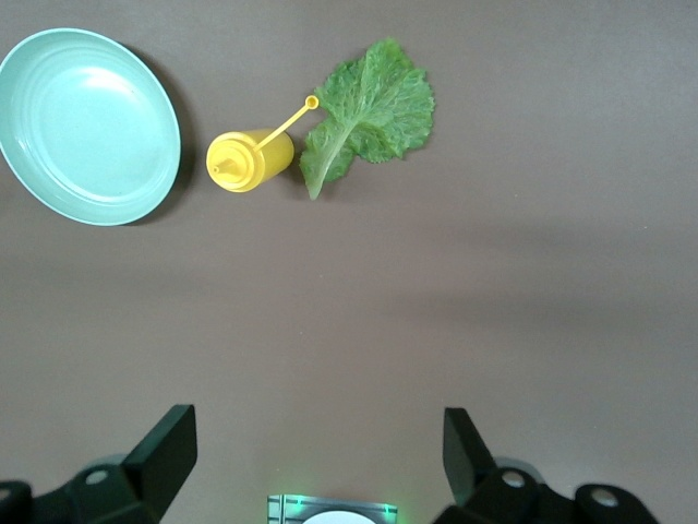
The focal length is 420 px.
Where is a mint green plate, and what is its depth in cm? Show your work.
Position in the image: (91, 142)
Edges: (90, 32), (90, 223)
Span in the image = 223 - 32 = 191 px
Actual span ≈ 19.7 cm
Distance from the camera = focal length × actual span / span in the image = 420 × 19.7 / 191 = 43.3 cm
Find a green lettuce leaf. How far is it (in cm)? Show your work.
Position in the image: (376, 98)
Edges: (306, 139), (426, 82)
Span in the image = √((426 - 306)² + (139 - 82)²) = 133 px
Actual span ≈ 13.7 cm
Distance from the camera = focal length × actual span / span in the image = 420 × 13.7 / 133 = 43.3 cm
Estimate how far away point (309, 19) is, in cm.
42.4
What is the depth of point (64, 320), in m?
0.549
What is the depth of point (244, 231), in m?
0.501
